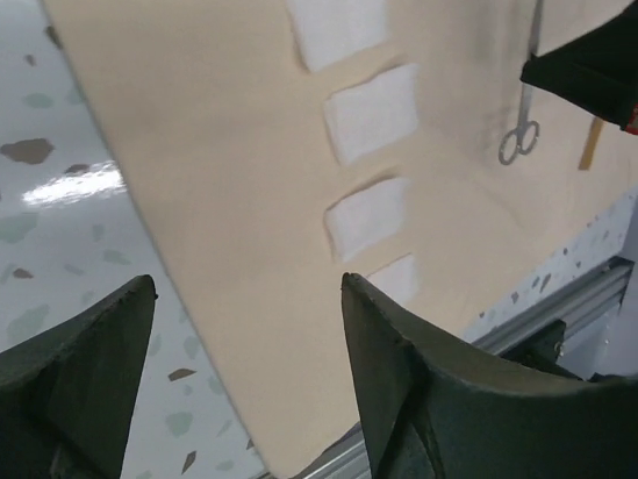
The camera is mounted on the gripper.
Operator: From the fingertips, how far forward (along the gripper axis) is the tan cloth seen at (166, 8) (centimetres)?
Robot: About 12.7 cm
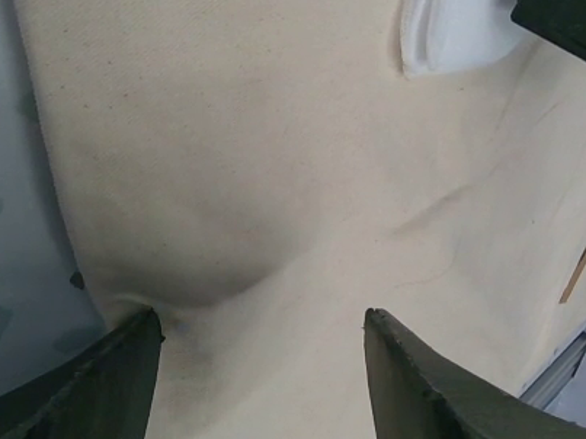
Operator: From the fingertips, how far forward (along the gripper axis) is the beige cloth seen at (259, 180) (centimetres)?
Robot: About 3.2 cm
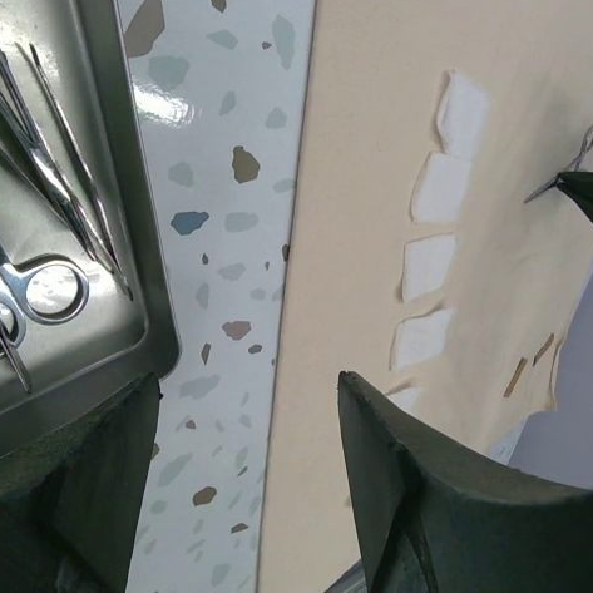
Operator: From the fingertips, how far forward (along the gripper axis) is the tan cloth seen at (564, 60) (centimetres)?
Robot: About 34.1 cm
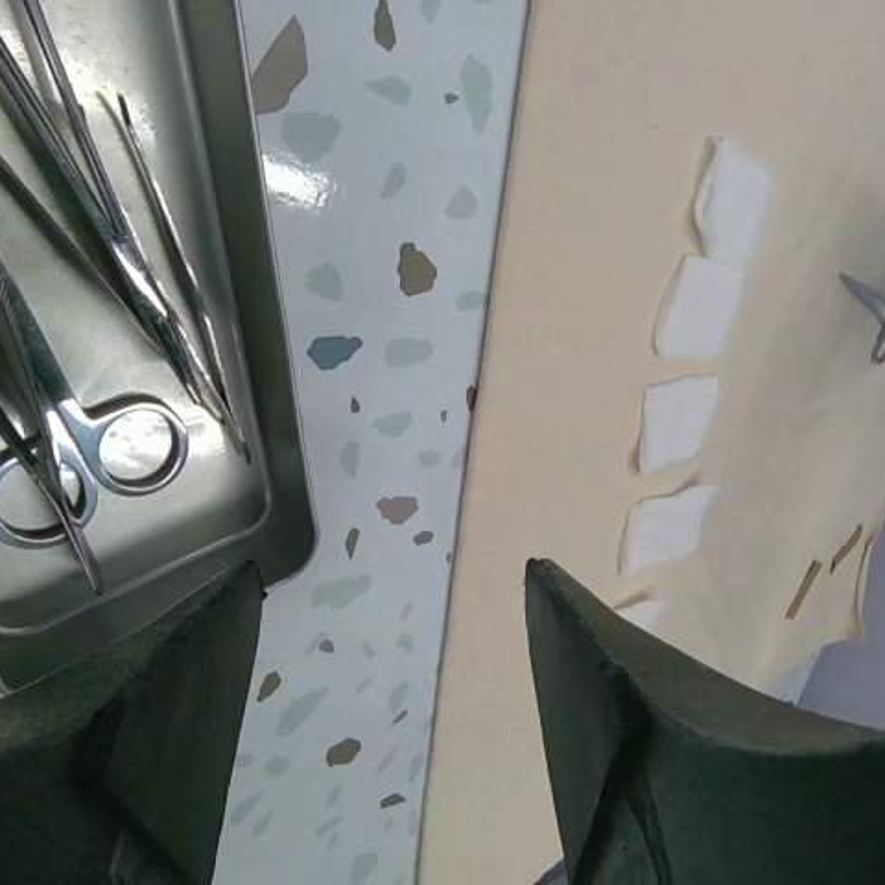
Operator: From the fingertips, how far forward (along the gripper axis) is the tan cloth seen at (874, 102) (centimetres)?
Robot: About 32.3 cm
